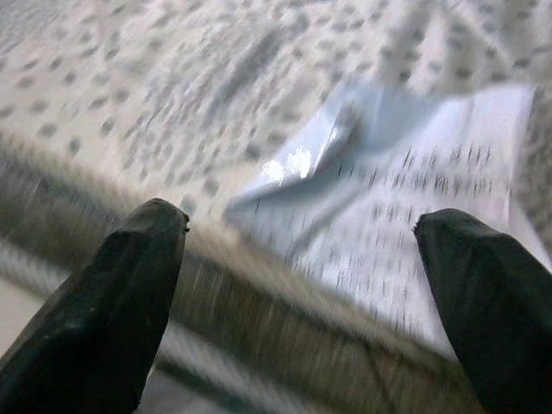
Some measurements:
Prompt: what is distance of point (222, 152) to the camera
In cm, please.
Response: 15.0 centimeters from the camera.

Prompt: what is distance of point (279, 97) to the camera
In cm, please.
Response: 16.5 centimeters from the camera.

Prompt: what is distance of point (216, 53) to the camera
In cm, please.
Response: 18.1 centimeters from the camera.

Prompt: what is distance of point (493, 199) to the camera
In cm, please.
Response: 10.3 centimeters from the camera.

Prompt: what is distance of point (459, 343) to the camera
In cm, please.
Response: 8.1 centimeters from the camera.

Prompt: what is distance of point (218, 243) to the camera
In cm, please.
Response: 12.8 centimeters from the camera.

